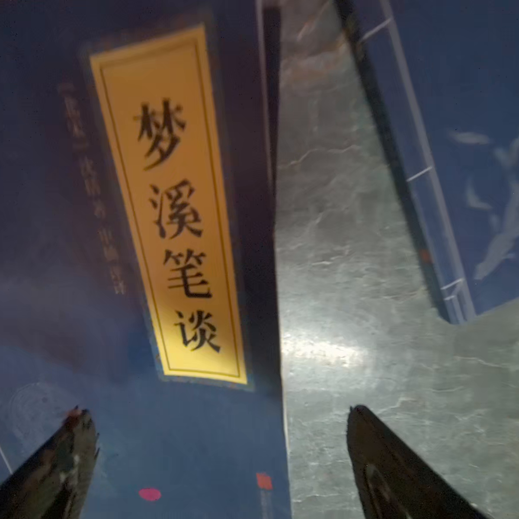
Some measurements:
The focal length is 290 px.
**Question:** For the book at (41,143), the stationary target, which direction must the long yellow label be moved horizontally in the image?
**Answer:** Left.

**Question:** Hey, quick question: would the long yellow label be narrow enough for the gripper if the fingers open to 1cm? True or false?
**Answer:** False.

